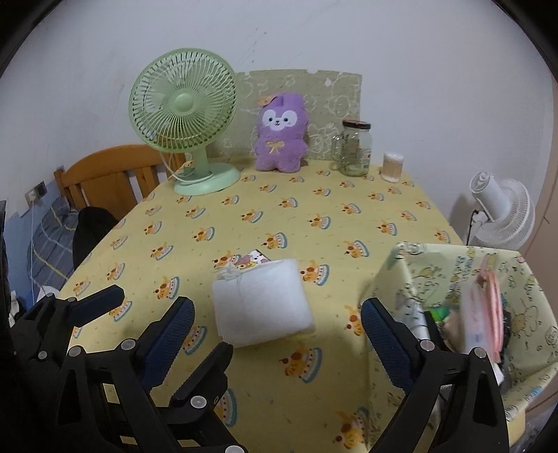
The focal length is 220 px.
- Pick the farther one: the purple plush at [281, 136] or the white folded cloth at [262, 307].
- The purple plush.
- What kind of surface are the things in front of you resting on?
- They are on a table with a yellowish covering printed with a repeated colourful pattern.
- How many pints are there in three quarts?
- There are six pints in three quarts.
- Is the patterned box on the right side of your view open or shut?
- The patterned box is open at the top, with things visible inside.
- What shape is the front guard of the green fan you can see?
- The front guard of the green fan is round.
